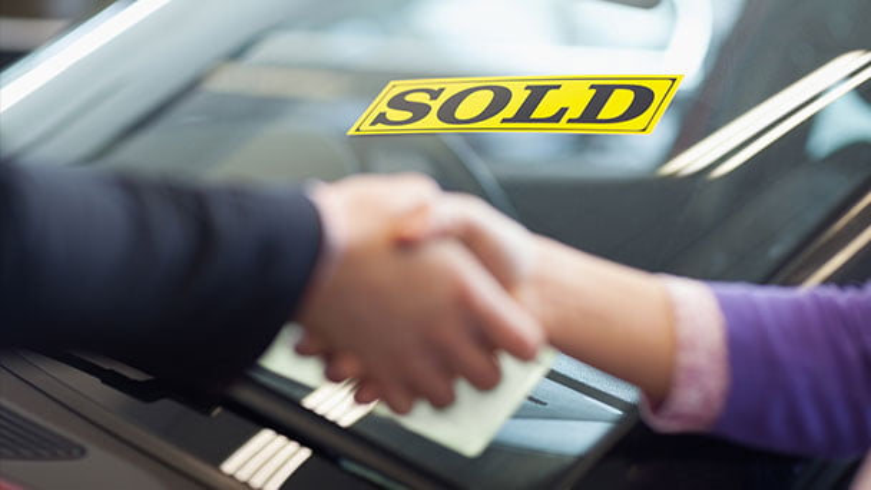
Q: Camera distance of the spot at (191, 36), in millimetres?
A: Maybe 1994 mm.
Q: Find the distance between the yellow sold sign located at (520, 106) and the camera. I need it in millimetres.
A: 1809 mm or so.
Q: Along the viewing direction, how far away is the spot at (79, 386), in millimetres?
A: About 1616 mm from the camera.
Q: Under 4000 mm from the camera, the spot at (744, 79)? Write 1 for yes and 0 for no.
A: 1
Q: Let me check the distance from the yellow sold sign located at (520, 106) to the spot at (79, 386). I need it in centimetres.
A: Straight line: 54.0 cm.
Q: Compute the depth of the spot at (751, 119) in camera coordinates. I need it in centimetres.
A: I'd estimate 173.6 cm.
